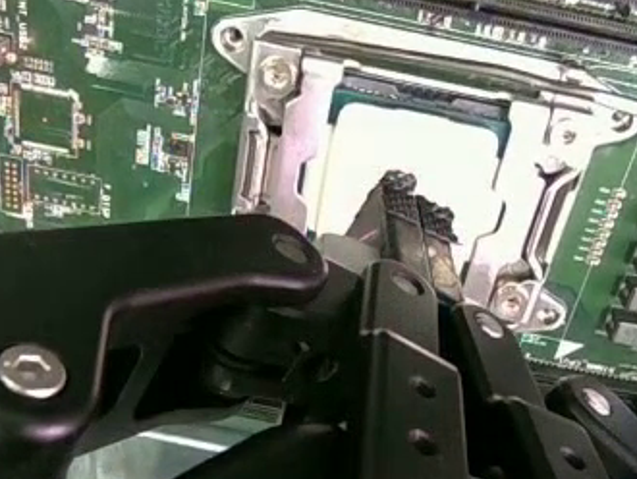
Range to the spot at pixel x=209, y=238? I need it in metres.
0.106 metres.
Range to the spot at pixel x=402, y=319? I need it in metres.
0.108 metres.
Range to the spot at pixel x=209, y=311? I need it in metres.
0.103 metres.
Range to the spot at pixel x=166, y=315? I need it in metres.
0.093 metres.
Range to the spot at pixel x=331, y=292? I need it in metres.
0.117 metres.
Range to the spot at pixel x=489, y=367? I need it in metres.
0.109 metres.
